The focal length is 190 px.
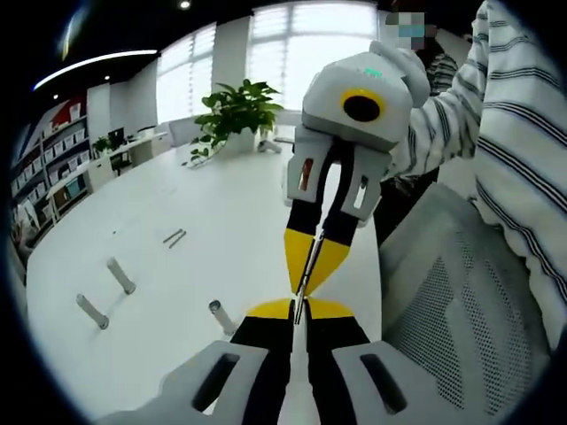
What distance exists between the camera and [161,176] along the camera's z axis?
23.29 inches

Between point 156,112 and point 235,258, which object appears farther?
point 156,112

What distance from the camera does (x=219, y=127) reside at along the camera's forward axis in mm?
707

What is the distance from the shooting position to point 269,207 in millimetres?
423

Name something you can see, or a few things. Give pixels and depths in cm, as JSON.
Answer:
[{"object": "spare cotter pins", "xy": [172, 236], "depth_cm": 31.6}, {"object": "cotter pin", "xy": [304, 287], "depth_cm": 12.8}]

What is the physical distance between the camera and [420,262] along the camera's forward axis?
0.22m

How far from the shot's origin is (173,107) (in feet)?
8.58

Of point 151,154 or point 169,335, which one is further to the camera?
point 151,154

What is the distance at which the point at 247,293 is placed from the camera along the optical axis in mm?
235

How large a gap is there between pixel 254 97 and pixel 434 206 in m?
0.82

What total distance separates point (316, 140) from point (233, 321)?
219 millimetres

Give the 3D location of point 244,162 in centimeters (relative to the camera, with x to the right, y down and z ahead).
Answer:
(-20.7, -21.4, 70.1)

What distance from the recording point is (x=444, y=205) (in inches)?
8.24

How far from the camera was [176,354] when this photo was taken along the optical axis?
142 millimetres

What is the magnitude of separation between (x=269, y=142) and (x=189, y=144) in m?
0.72

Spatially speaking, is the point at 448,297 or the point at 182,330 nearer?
the point at 448,297

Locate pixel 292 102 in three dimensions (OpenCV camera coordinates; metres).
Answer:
(-0.046, -1.476, 2.106)

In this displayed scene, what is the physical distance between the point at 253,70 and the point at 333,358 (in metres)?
2.88
